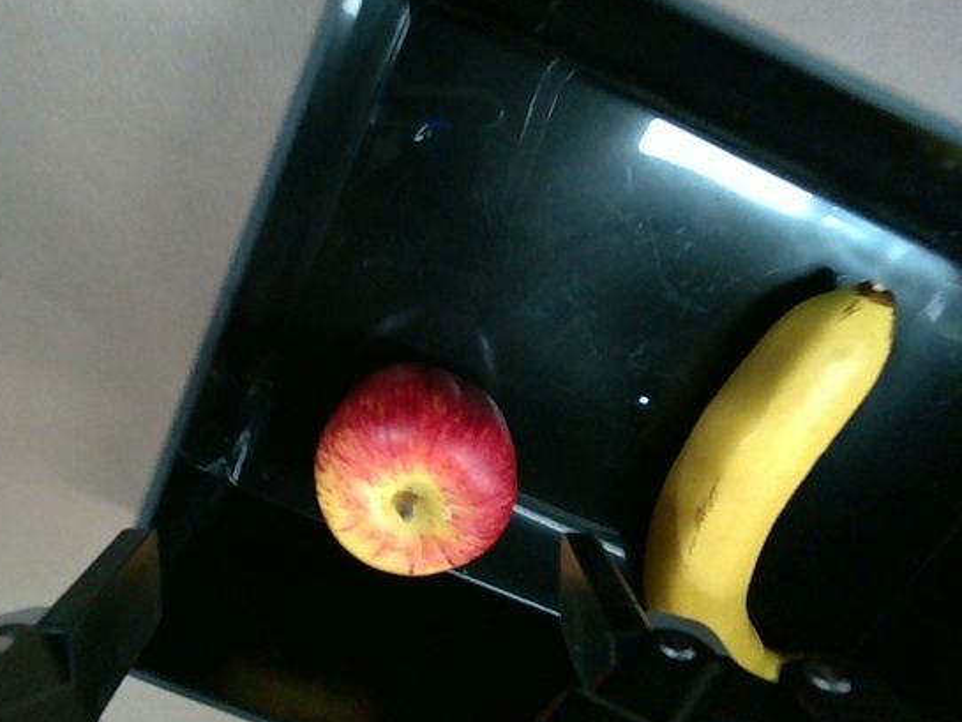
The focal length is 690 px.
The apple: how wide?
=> 70 millimetres
